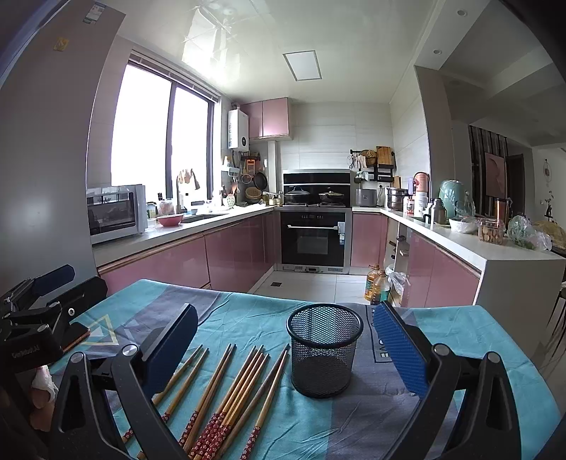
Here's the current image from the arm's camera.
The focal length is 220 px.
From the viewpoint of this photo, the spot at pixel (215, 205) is 94.7 inches away.
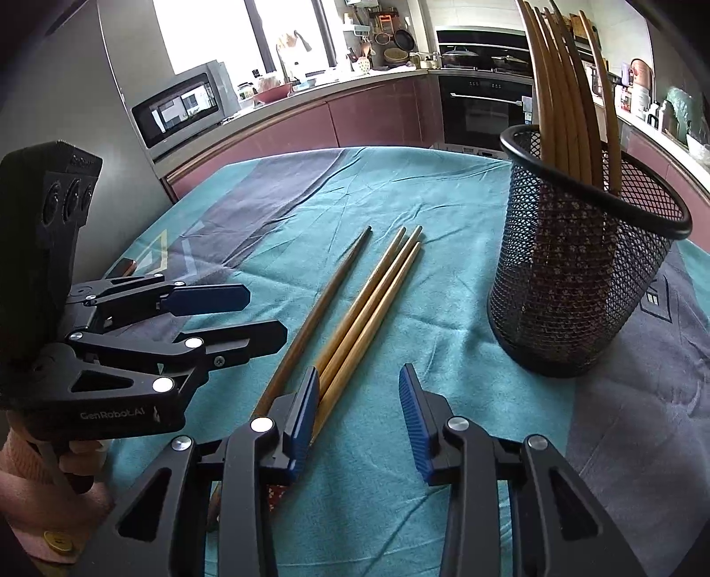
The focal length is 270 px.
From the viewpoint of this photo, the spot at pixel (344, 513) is 3.6 inches away.
